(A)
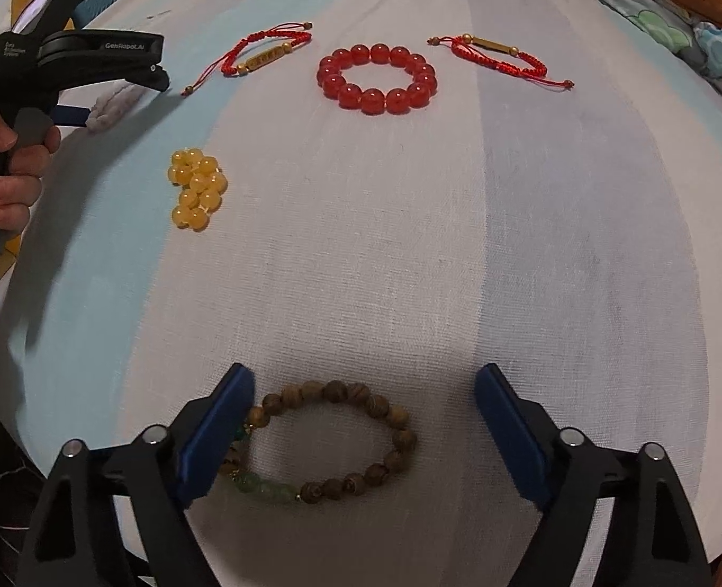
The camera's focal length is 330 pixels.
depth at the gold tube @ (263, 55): 172 mm
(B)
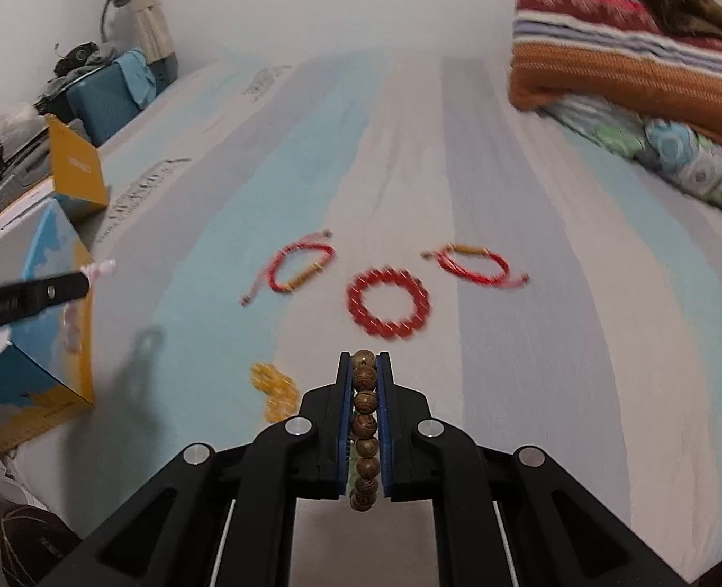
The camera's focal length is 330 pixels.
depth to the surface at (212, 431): 218 mm
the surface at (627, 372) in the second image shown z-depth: 219 mm
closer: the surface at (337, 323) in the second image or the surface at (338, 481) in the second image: The surface at (338, 481) in the second image
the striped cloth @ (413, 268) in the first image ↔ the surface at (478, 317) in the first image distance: 32 mm
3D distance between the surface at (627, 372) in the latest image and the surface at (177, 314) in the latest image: 433 mm
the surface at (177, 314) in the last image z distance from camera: 286 mm
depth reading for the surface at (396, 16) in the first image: 209 mm
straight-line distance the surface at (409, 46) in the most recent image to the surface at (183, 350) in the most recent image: 1126 mm
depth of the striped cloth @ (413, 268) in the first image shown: 125 mm
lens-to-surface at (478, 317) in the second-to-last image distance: 117 mm
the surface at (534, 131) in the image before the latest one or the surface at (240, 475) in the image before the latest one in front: The surface at (240, 475) in the image before the latest one
